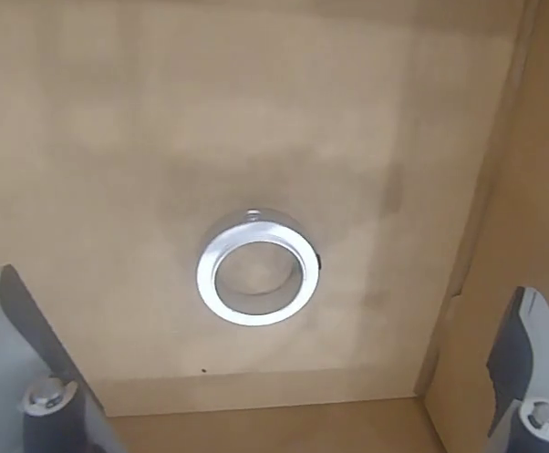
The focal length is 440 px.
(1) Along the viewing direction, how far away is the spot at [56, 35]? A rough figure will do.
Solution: 146 millimeters
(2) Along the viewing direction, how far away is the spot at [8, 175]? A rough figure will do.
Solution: 162 millimeters
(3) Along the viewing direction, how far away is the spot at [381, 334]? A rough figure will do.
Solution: 210 millimeters
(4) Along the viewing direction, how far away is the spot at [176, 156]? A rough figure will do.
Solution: 166 millimeters
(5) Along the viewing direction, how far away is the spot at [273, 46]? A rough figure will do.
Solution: 154 millimeters
